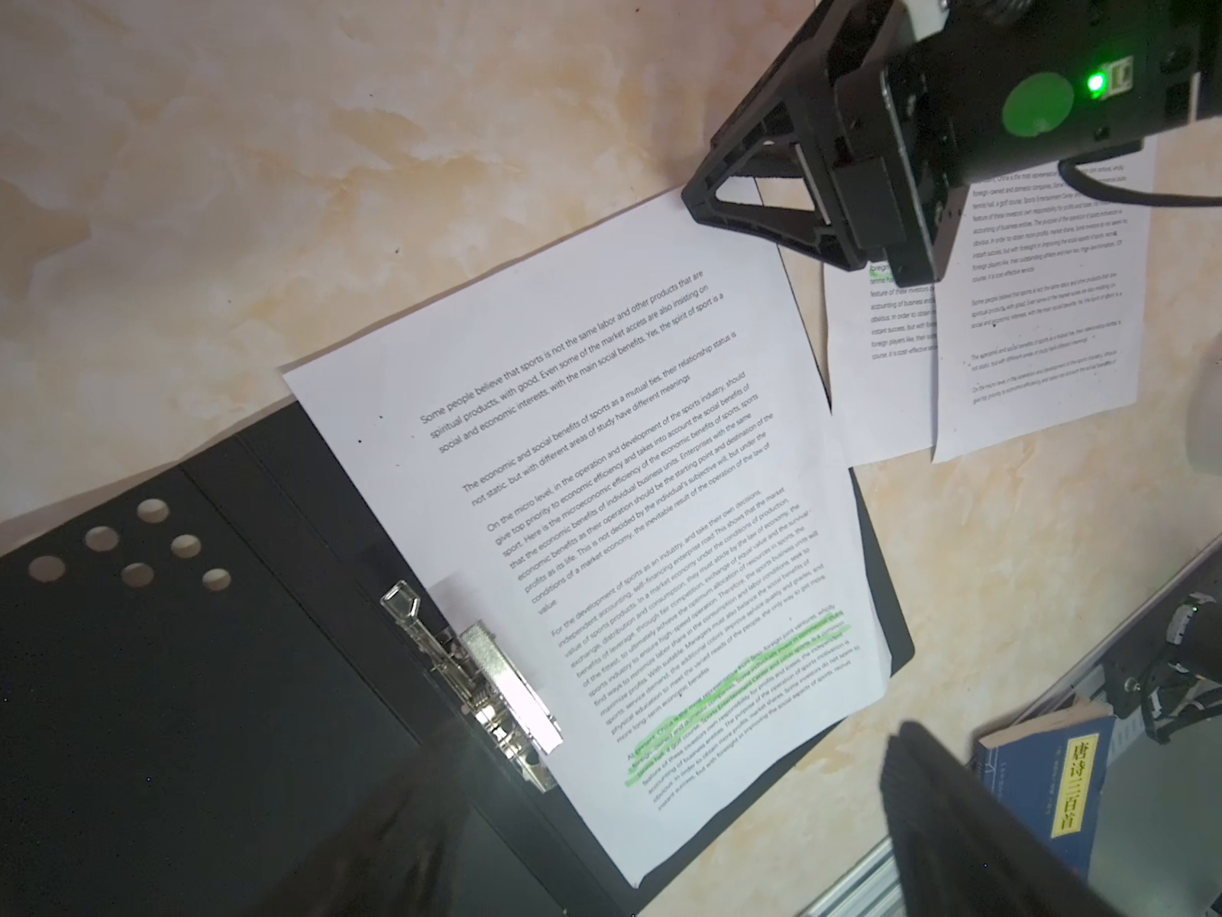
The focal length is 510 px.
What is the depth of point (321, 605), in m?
0.204
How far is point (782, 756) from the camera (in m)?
0.318
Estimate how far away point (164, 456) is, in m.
0.180
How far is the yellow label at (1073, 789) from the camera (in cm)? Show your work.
Actual size: about 8.7 cm
Opposite edges: (1065, 834), (1083, 736)
Size in the image = sqrt((1083 - 1065)^2 + (834 - 736)^2) = 100 px
Distance from the camera = focal length * actual size / size in the image = 510 * 8.7 / 100 = 44.4 cm
